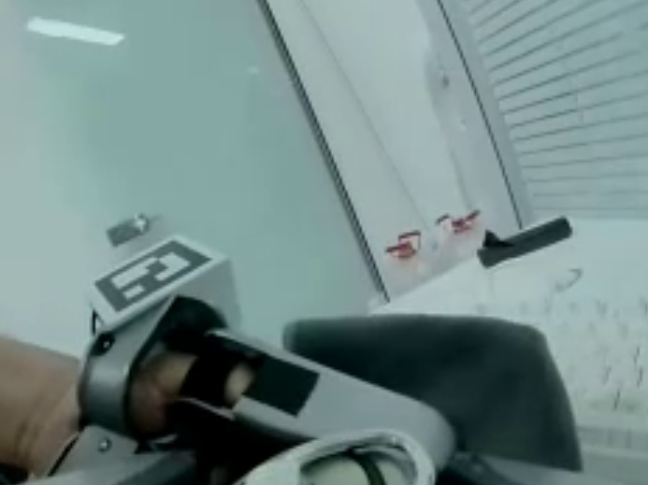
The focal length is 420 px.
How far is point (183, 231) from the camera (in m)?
1.58
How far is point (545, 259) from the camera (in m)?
0.45
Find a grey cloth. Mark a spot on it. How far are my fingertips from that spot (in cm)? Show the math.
Where the fingertips would meet: at (291, 451), depth: about 10.7 cm
Grey cloth: at (492, 379), depth: about 13.7 cm
Ahead = object depth - fingertip depth = 13.7 - 10.7 = 3.0 cm
Right of the fingertips: about 6.7 cm
Down from the fingertips: about -0.9 cm
Straight-line distance = sqrt(ahead^2 + right^2 + down^2) = sqrt(3.0^2 + 6.7^2 + (-0.9)^2) = 7.4 cm
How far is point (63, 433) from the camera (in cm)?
15.5
